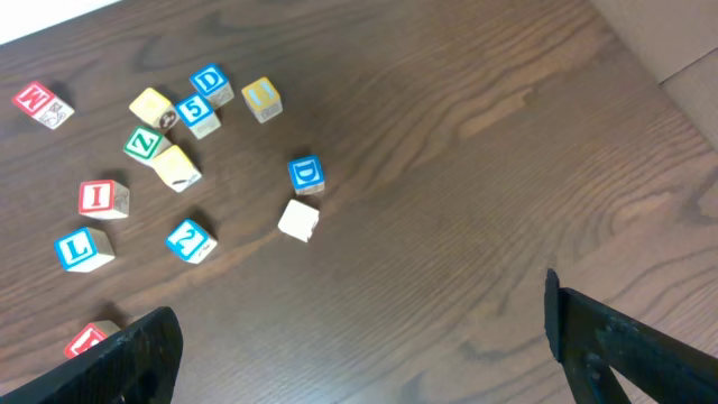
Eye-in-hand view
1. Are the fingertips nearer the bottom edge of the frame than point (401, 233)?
yes
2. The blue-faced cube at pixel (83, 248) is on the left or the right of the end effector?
left
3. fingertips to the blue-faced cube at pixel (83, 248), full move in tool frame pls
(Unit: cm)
25.3 cm left, 10.8 cm down, 21.1 cm forward
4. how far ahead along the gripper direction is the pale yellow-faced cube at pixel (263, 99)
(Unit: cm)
32.8 cm
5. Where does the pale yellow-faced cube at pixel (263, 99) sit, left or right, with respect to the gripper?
left
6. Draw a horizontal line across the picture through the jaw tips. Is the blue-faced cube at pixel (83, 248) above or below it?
above
